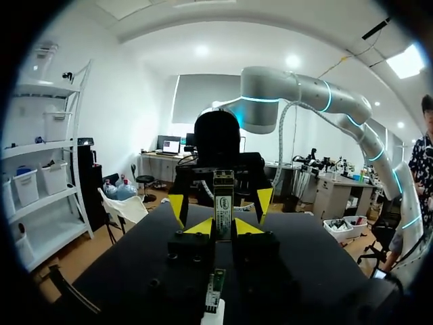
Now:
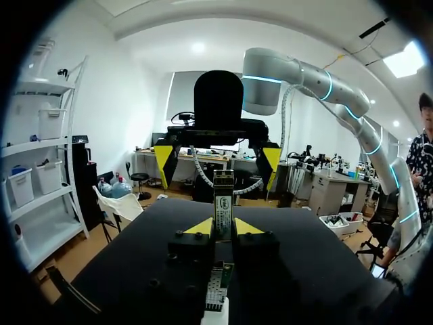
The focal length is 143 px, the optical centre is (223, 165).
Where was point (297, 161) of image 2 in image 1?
[302, 164]
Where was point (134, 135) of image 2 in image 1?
[139, 137]
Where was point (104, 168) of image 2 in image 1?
[109, 170]
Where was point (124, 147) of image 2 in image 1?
[130, 149]
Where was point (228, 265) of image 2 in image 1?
[220, 270]
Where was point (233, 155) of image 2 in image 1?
hidden
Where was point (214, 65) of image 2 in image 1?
[218, 68]
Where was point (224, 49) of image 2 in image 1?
[228, 52]
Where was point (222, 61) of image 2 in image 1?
[226, 64]
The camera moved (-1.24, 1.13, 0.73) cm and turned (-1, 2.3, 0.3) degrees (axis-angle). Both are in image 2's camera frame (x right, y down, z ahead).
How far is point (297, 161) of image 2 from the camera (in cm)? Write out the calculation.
Same point in image 1: (302, 164)
Lens distortion: too large to triangulate
Estimated depth ≈ 225.7 cm
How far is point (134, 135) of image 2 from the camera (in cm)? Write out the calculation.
Same point in image 1: (139, 137)
Lens distortion: too large to triangulate
Estimated depth ≈ 235.9 cm
